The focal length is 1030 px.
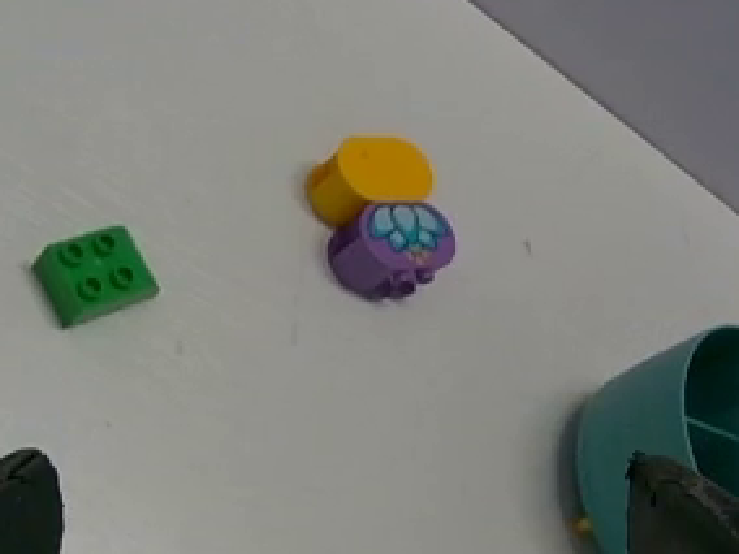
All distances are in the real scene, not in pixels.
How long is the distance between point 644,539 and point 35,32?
1.421 ft

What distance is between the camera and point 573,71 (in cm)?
74.9

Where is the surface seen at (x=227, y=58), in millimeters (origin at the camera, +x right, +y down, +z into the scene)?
(-76, -116, 558)

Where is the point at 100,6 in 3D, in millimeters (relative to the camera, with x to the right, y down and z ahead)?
(-134, -134, 522)

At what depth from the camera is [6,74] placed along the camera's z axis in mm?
473

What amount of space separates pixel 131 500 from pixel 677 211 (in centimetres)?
49.7

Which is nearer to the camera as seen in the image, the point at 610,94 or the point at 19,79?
the point at 19,79

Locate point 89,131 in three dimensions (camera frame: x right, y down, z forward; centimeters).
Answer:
(-13.1, -6.7, 48.5)

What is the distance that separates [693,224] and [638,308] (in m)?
0.122

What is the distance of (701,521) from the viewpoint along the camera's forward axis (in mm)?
114

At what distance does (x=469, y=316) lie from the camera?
1.912 feet

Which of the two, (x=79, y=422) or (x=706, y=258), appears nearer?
(x=79, y=422)

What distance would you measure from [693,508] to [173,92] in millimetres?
447

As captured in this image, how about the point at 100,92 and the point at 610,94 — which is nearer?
the point at 100,92

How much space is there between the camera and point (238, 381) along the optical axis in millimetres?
473

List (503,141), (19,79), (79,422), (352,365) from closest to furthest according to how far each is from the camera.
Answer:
1. (79,422)
2. (19,79)
3. (352,365)
4. (503,141)

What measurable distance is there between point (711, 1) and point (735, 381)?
0.873 ft

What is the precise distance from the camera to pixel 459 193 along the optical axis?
2.043 ft

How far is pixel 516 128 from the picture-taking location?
2.251ft

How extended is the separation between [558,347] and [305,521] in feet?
0.731

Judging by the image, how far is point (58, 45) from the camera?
1.632ft

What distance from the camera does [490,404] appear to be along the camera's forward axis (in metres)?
0.562

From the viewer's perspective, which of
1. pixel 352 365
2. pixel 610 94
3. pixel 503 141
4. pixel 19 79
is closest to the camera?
pixel 19 79
